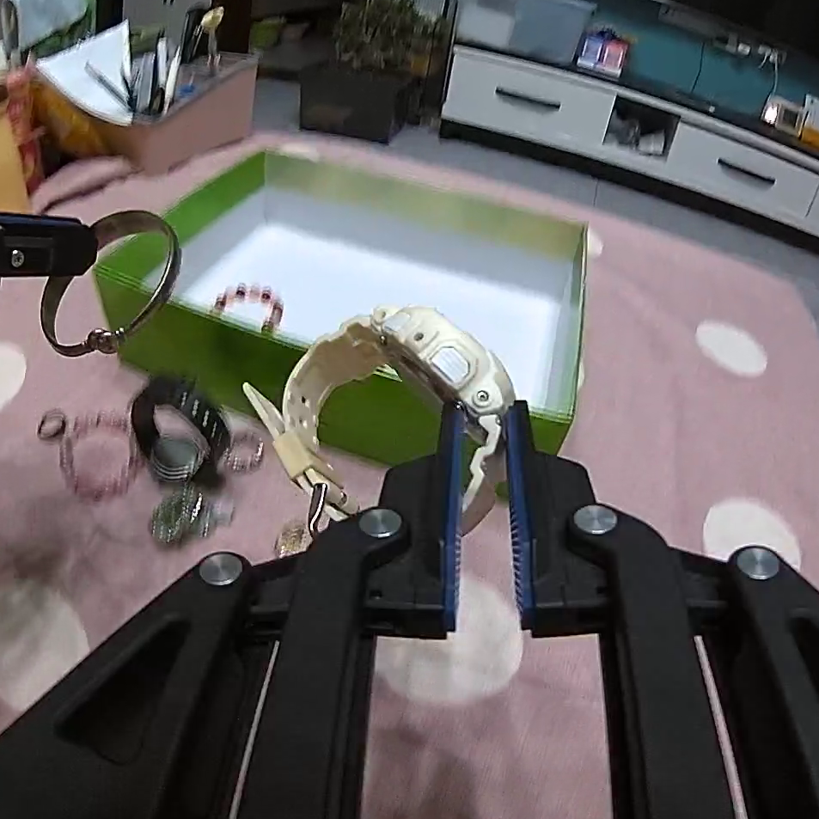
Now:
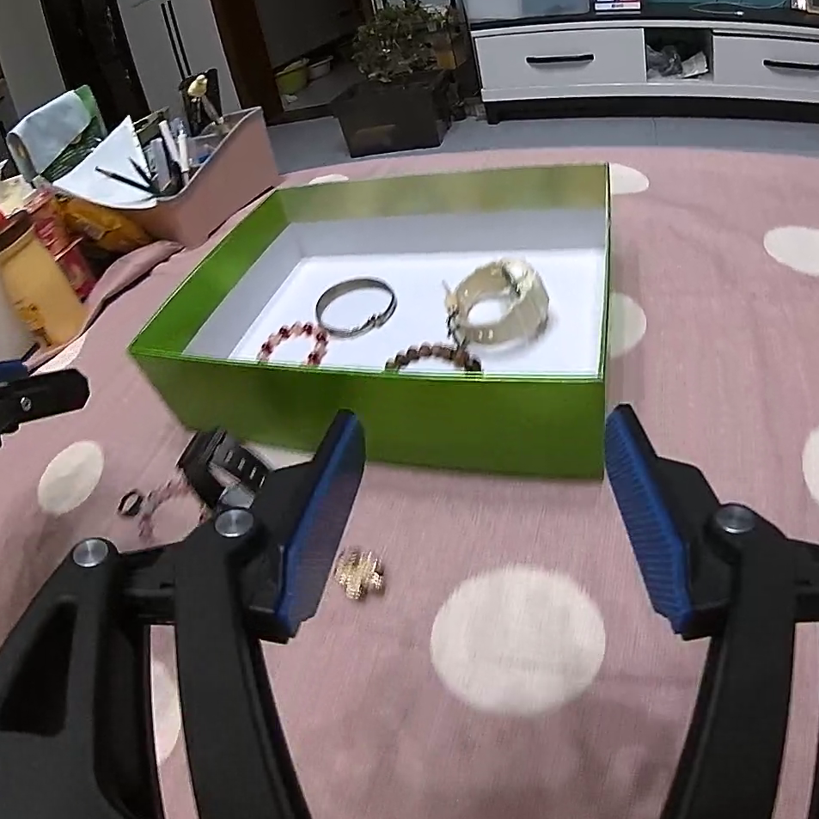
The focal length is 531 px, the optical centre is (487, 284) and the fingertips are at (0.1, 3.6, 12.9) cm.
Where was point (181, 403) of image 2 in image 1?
[124, 334]
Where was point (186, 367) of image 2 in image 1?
[134, 297]
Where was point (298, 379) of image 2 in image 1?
[252, 343]
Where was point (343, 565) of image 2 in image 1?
[285, 536]
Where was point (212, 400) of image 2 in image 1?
[158, 339]
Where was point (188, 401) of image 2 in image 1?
[132, 334]
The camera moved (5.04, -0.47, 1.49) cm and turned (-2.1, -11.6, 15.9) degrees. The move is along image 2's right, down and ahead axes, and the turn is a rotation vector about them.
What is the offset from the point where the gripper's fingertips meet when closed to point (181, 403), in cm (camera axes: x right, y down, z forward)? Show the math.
In image 1: (124, 334)
Lens distortion: significant, but it mostly cancels in the depth
Without the rotation = (124, 334) rotated by (2.1, 11.6, -15.9) degrees = (286, 384)
Shift in x = 286 - 181 = 105 px
Pixels from centre = 286 - 487 = -201 px
Depth = (focal length * move right - pixels from centre * move ahead) / shift = (531 * 5.04 - (-201) * 1.49) / 105 = (2676.24 - (-299.49)) / 105 = 2975.73 / 105 = 28.3 cm
Right of the camera ≈ -18.9 cm
Down from the camera ≈ 7.4 cm
Offset = (right, down, depth) - fingertips = (-18.9, 7.4, 28.3) - (0.1, 3.6, 12.9) = (-19.0, 3.8, 15.4) cm
Is that point where the fingertips would close? no
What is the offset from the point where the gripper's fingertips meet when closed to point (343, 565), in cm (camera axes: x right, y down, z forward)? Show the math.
In image 1: (285, 536)
Lens distortion: significant, but it mostly cancels in the depth
Without the rotation = (285, 536) rotated by (2.1, 11.6, -15.9) degrees = (470, 532)
Shift in x = 470 - 343 = 127 px
Pixels from centre = 470 - 487 = -17 px
Depth = (focal length * move right - pixels from centre * move ahead) / shift = (531 * 5.04 - (-17) * 1.49) / 127 = (2676.24 - (-25.33)) / 127 = 2701.57 / 127 = 21.3 cm
Right of the camera ≈ -6.6 cm
Down from the camera ≈ 12.9 cm
Offset = (right, down, depth) - fingertips = (-6.6, 12.9, 21.3) - (0.1, 3.6, 12.9) = (-6.7, 9.3, 8.4) cm
Is that point where the fingertips would close? no
